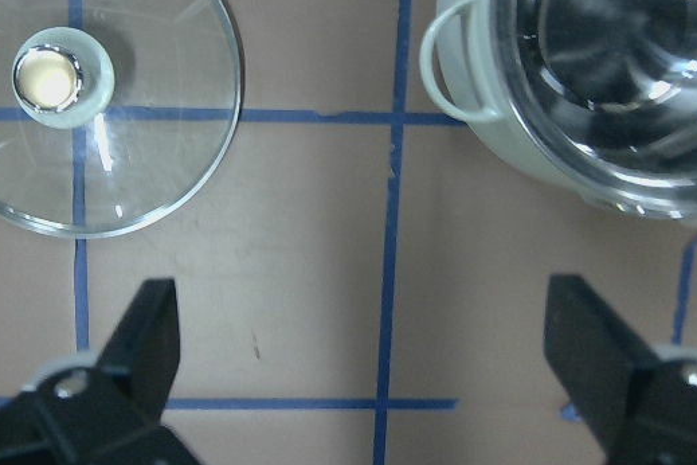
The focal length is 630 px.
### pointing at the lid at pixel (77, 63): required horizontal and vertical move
171 millimeters to the left; 37 millimeters up

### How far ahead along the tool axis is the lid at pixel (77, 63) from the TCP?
Around 255 millimeters

